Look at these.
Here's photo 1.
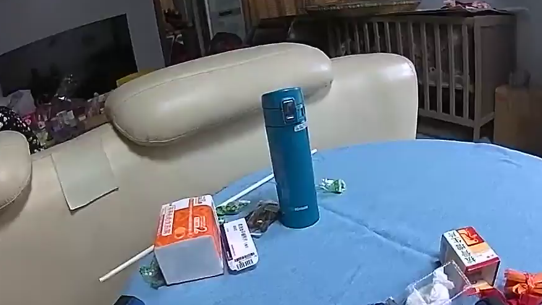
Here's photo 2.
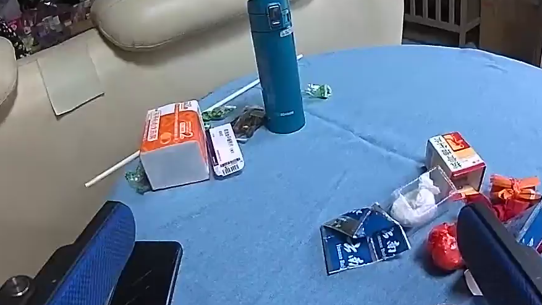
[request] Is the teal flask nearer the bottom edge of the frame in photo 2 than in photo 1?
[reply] No.
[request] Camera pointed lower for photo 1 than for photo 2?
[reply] No.
